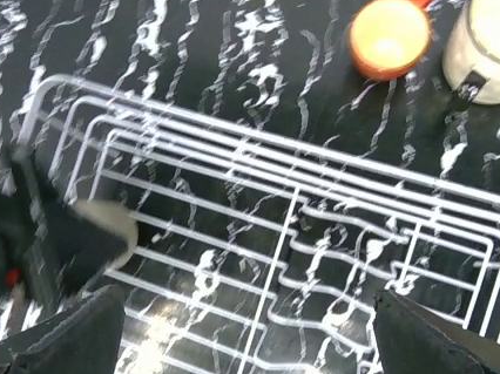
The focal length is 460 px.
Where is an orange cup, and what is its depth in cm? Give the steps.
Pixel: (391, 31)
Endpoints: (350, 46), (429, 28)
Span in the image = sqrt((429 - 350)**2 + (46 - 28)**2) = 81 px
True span ~ 6.5 cm
Distance from the camera = focal length * true span / span in the image = 460 * 6.5 / 81 = 36.9 cm
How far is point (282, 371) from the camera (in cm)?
43.1
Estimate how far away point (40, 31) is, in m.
0.490
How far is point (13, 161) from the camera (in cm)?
24.1
